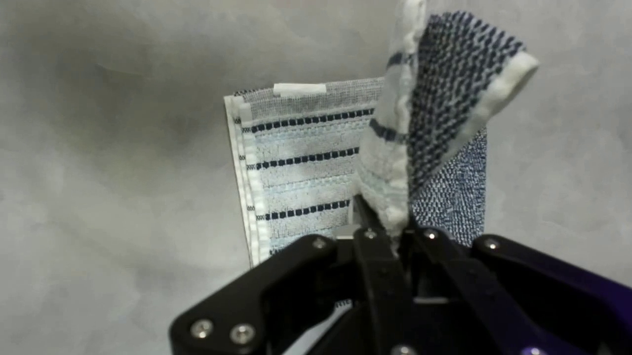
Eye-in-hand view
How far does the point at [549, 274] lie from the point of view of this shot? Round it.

about 0.10m

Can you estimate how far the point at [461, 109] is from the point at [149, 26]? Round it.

about 0.22m

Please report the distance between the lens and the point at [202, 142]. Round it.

about 0.26m

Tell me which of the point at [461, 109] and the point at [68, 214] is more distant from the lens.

the point at [68, 214]

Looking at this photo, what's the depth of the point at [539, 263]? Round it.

about 0.11m

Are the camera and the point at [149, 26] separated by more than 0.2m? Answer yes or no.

yes

